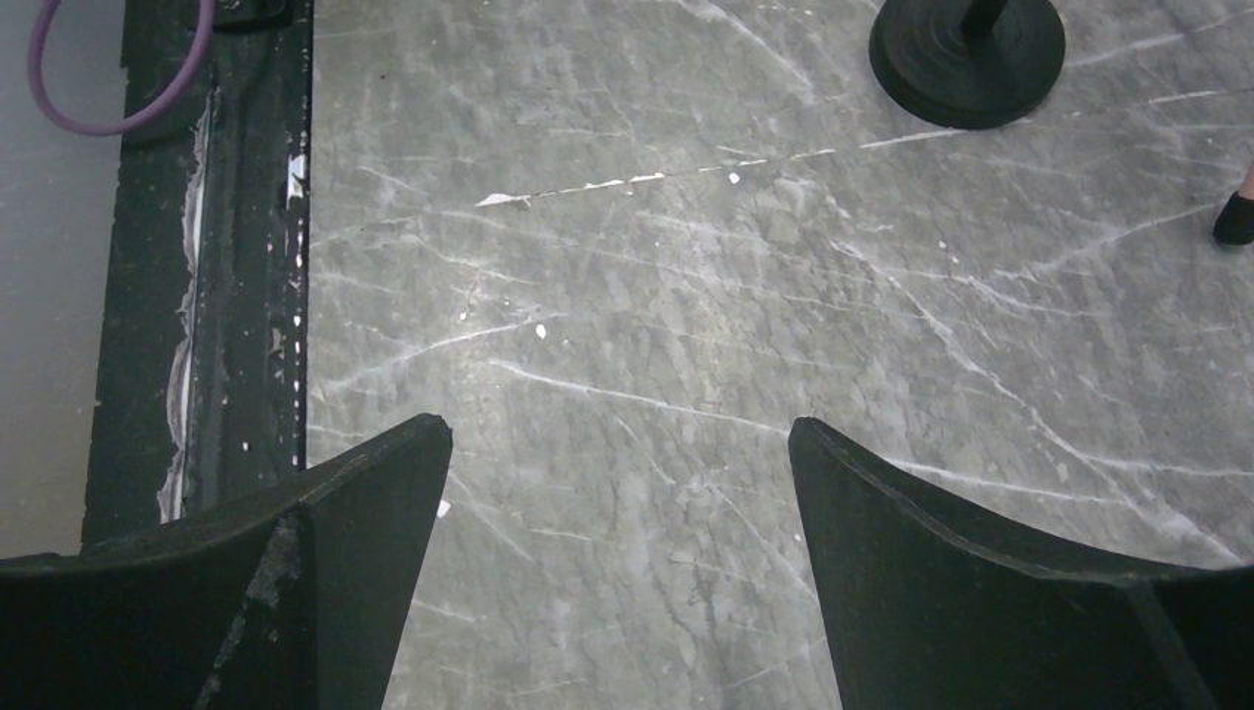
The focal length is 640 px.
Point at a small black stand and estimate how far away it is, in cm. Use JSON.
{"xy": [964, 52], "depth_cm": 36.8}
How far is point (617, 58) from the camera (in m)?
0.403
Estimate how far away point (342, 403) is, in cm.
35.1
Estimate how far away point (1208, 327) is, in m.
0.333
